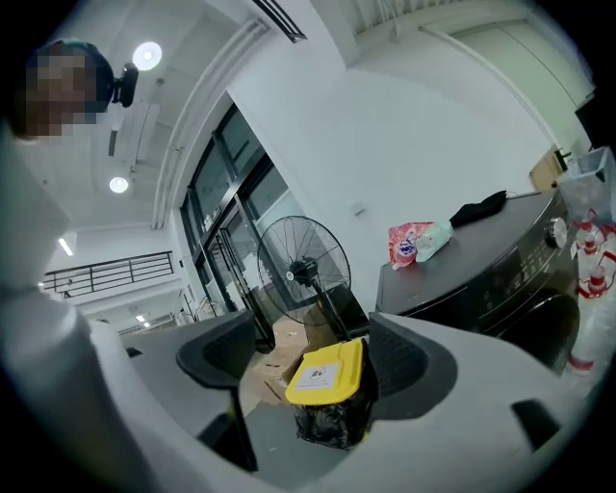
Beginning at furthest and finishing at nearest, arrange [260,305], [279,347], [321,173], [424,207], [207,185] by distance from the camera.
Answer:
[207,185], [260,305], [279,347], [321,173], [424,207]

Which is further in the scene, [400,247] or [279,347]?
[279,347]

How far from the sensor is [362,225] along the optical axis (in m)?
1.029

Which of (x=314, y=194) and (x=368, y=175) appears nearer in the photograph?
(x=368, y=175)

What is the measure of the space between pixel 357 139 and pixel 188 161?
3.881 m

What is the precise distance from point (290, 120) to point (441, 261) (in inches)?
64.16

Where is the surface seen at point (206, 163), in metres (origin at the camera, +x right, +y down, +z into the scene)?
(-2.446, -1.911, 2.765)

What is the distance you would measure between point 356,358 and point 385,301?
1.472ft

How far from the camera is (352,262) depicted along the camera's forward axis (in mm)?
1093

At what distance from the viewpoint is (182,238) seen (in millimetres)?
3240

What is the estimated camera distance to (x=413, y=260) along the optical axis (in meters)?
0.481

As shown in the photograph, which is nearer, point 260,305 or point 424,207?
point 424,207

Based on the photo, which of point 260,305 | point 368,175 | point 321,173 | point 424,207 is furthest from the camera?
point 260,305

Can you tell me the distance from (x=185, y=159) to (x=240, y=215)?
2.473 meters

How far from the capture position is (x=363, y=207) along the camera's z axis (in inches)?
39.61

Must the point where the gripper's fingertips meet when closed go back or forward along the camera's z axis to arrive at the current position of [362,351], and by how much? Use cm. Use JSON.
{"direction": "forward", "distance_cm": 51.2}

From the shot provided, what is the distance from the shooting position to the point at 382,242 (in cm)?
97.3

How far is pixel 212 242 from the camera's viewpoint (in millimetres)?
2701

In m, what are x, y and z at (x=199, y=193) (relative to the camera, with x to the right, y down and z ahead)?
(-2.742, -1.263, 3.018)

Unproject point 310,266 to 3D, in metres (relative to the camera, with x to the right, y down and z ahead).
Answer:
(0.008, 0.162, 1.019)

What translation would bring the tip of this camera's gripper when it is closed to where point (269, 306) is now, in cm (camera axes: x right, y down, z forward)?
(-62.9, 94.6, 203.3)

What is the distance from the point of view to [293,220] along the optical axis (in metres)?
0.959

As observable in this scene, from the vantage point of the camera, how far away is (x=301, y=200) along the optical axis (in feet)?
4.058

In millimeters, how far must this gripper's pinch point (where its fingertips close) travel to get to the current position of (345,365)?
708

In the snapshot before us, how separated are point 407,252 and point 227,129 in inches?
148.19

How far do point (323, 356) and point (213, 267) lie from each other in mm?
2952

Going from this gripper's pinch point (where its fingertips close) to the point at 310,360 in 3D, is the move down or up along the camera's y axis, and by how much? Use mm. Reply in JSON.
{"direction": "down", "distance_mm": 649}
